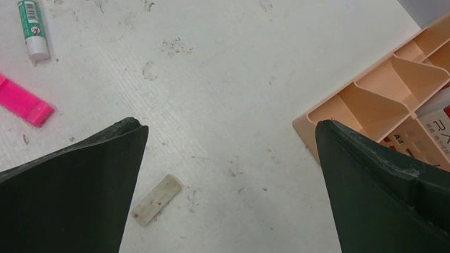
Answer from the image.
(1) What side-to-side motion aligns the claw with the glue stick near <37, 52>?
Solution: 21.3 cm left
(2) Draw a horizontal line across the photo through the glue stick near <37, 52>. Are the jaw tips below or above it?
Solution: Below
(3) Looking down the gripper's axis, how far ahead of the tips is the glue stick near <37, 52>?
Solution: Roughly 16.5 cm
